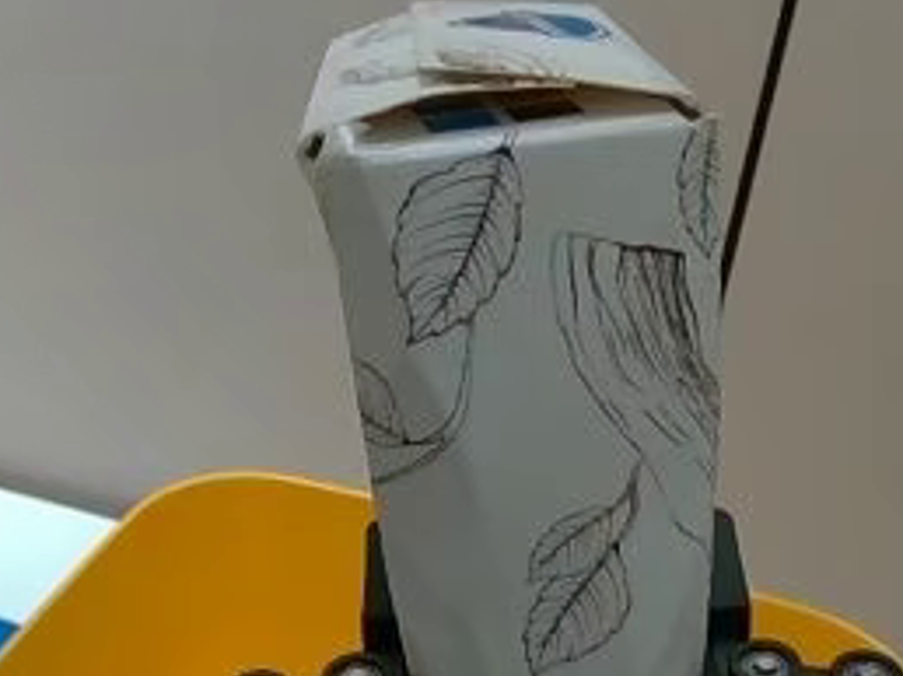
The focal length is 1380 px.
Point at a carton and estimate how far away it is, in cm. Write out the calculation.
Pixel: (523, 446)
Opposite edges: (365, 433), (718, 411)
Span in the image = sqrt((718 - 365)^2 + (433 - 411)^2) = 354 px
True span ≈ 3.1 cm
Distance from the camera = focal length * true span / span in the image = 1380 * 3.1 / 354 = 12.1 cm
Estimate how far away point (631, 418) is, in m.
0.119
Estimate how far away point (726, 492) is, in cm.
47.9
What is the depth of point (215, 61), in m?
0.440
